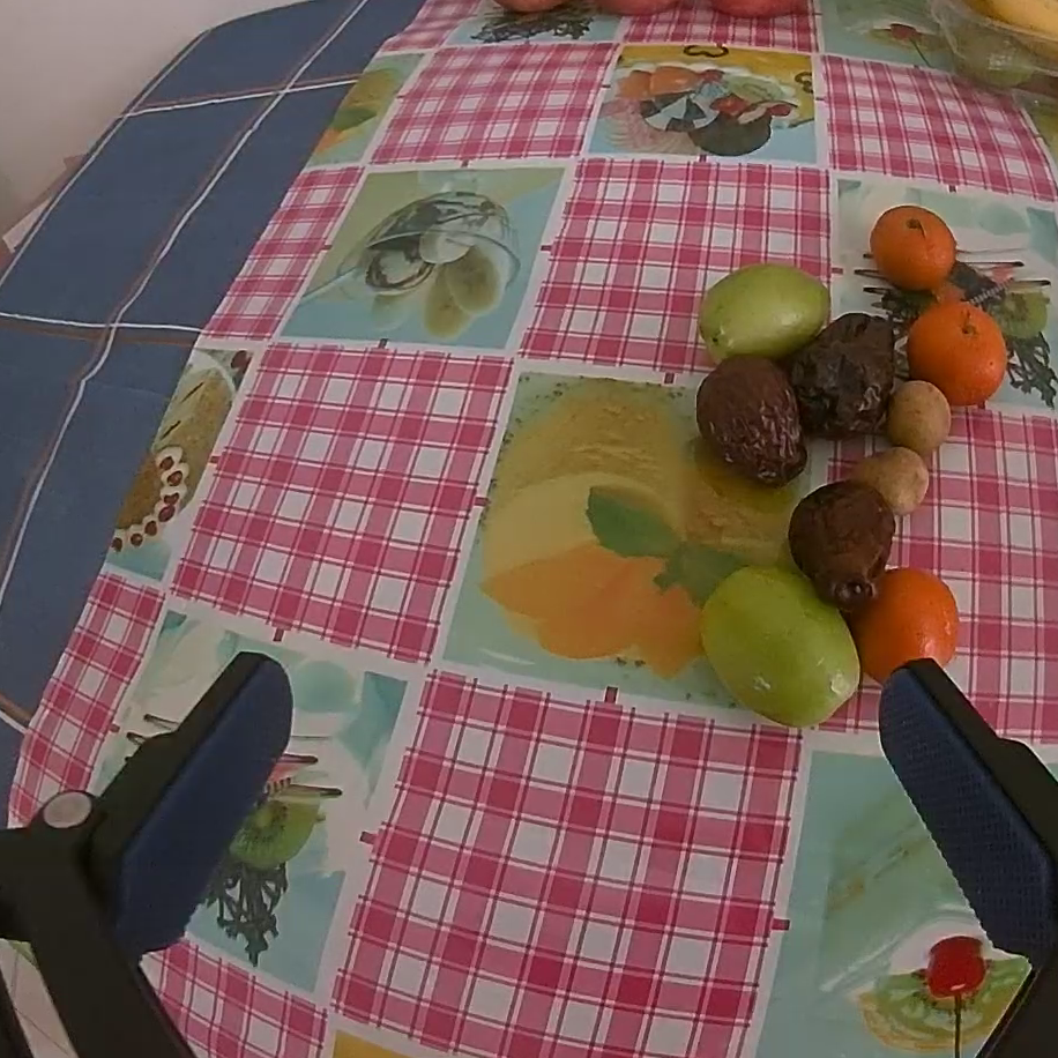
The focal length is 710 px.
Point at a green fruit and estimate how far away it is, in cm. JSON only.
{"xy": [779, 641], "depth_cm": 18.4}
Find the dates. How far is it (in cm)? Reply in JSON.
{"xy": [844, 377], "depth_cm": 22.3}
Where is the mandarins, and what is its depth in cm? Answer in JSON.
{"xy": [954, 355], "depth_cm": 22.3}
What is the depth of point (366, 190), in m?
0.353
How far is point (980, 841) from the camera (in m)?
0.069
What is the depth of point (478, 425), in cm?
26.9
